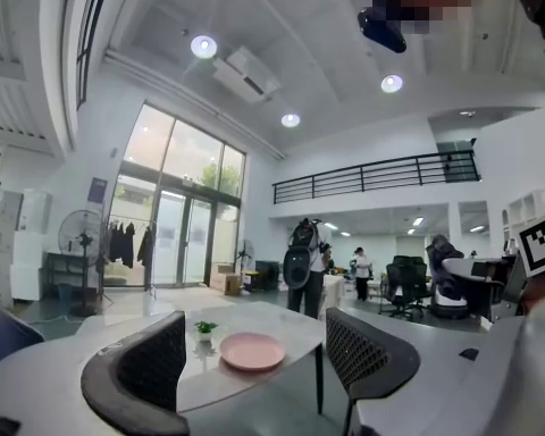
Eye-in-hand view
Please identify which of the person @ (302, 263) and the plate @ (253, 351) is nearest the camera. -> The plate
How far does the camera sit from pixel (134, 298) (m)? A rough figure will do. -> 2.48 m
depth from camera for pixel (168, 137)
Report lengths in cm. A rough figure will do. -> 370 cm
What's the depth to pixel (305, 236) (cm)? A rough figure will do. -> 205 cm
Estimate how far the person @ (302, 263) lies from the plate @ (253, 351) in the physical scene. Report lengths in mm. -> 1357 mm
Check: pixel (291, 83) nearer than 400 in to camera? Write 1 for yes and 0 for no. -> 1
